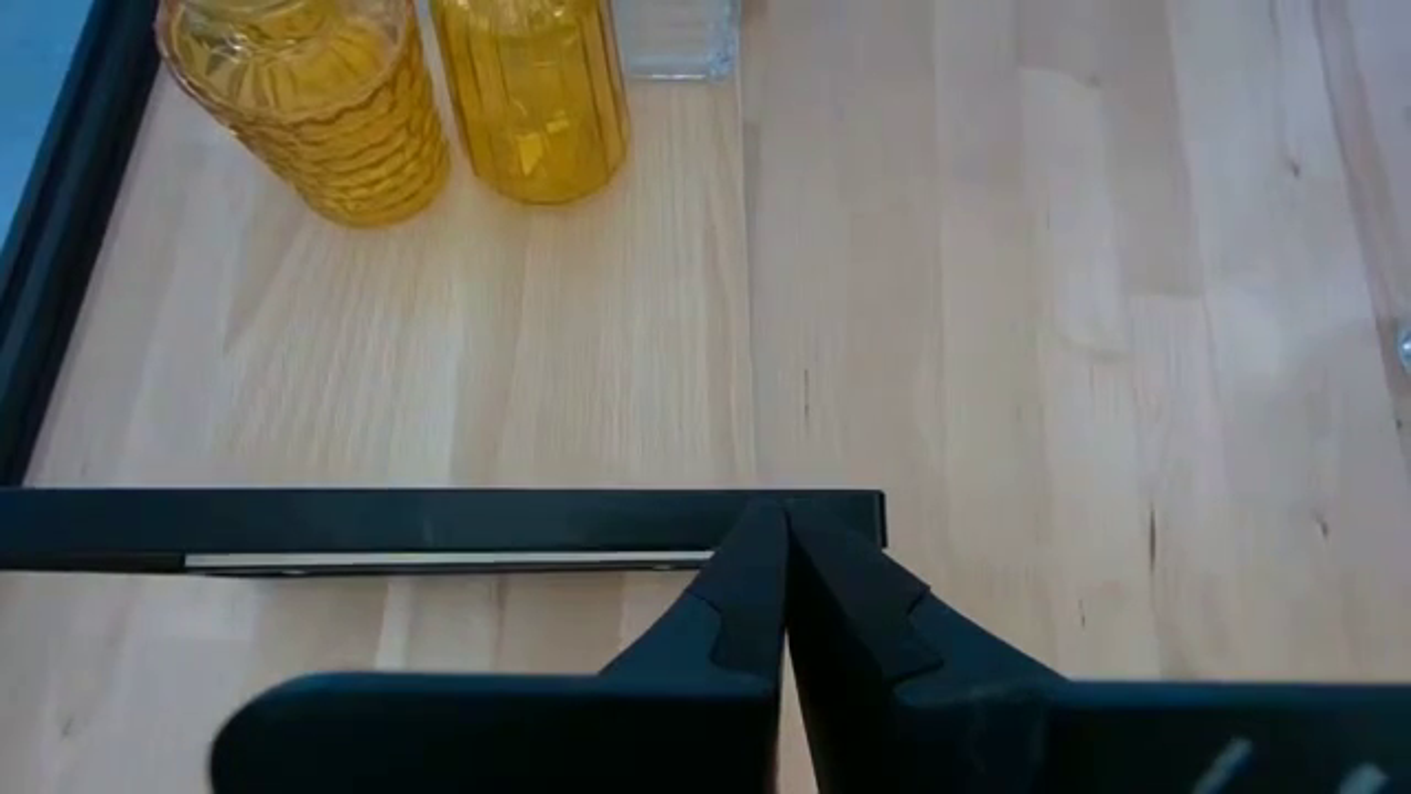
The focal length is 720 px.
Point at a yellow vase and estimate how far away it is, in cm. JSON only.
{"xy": [525, 47], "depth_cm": 20.3}
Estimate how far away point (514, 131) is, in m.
0.23
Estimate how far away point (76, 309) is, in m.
0.29
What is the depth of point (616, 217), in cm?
28.3
